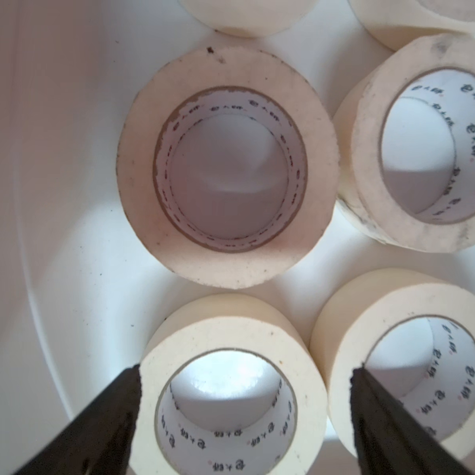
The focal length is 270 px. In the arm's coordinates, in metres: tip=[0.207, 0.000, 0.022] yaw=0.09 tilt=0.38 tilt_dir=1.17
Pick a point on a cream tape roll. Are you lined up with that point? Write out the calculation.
Cream tape roll: at (447, 71)
Spot straight below the gripper: (234, 359)
Error right in the image ≈ 0.080 m
Error up in the image ≈ 0.105 m
Image right, in the arm's axes = (cos(yaw), sin(yaw)) = (cos(0.09), sin(0.09)) = (0.996, 0.090)
Image up, in the arm's axes = (-sin(yaw), cos(yaw)) = (-0.090, 0.996)
Move = error right · image right + error up · image up = 0.080 · (0.996, 0.090) + 0.105 · (-0.090, 0.996) = (0.070, 0.112) m
Target = tip + move = (0.207, 0.000) + (0.070, 0.112) = (0.277, 0.112) m
Distance to move = √(0.070² + 0.112²) = 0.132 m
Lined up (within 0.02 m)? 0.132 ≥ 0.02, so no
